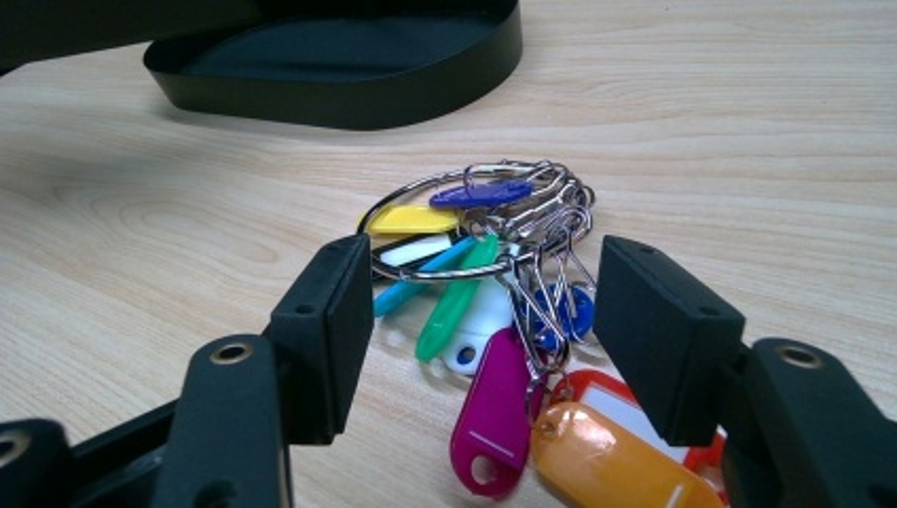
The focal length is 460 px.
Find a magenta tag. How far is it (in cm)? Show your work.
Location: (489, 437)
Endpoints: (462, 412), (523, 412)
Size in the image = 523 − 462 = 61 px
True size ≈ 1.7 cm
Distance = focal length × true size ÷ size in the image = 460 × 1.7 ÷ 61 = 12.8 cm
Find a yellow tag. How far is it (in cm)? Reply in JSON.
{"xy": [409, 219], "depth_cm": 19.1}
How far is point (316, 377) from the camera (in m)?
0.071
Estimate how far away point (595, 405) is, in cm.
12.2
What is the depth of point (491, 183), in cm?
19.7
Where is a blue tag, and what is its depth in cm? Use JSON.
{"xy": [496, 193], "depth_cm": 17.7}
